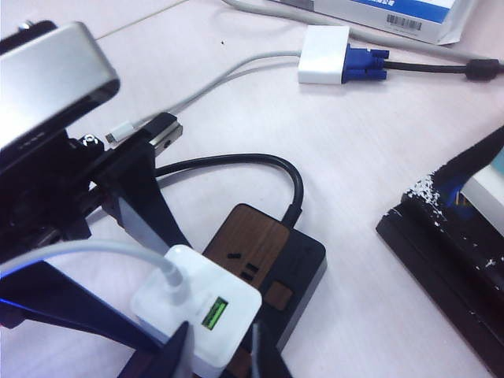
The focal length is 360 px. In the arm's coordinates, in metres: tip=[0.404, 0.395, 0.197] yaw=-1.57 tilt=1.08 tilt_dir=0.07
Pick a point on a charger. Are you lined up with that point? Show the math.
Charger: at (198, 316)
Going straight down, the gripper lands at: (277, 369)
Error right in the image ~ -0.025 m
Error up in the image ~ 0.013 m
Image right, in the arm's axes = (cos(yaw), sin(yaw)) = (cos(-1.57), sin(-1.57)) = (0.001, -1.000)
Image up, in the arm's axes = (-sin(yaw), cos(yaw)) = (1.000, 0.001)
Move = error right * image right + error up * image up = -0.025 * (0.001, -1.000) + 0.013 * (1.000, 0.001) = (0.013, 0.025) m
New position = tip + move = (0.404, 0.395) + (0.013, 0.025) = (0.417, 0.420) m
Length of the move = sqrt(0.013**2 + 0.025**2) = 0.028 m
Lined up (within 0.02 m)? 0.028 >= 0.02, so no
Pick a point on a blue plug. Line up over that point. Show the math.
Blue plug: at (361, 64)
Going straight down, the gripper lands at: (277, 369)
Error right in the image ~ 0.078 m
Error up in the image ~ 0.237 m
Image right, in the arm's axes = (cos(yaw), sin(yaw)) = (cos(-1.57), sin(-1.57)) = (0.001, -1.000)
Image up, in the arm's axes = (-sin(yaw), cos(yaw)) = (1.000, 0.001)
Move = error right * image right + error up * image up = 0.078 * (0.001, -1.000) + 0.237 * (1.000, 0.001) = (0.237, -0.078) m
New position = tip + move = (0.404, 0.395) + (0.237, -0.078) = (0.641, 0.317) m
Length of the move = sqrt(0.237**2 + (-0.078)**2) = 0.250 m
Lined up to begin with (within 0.02 m)? 0.250 >= 0.02, so no
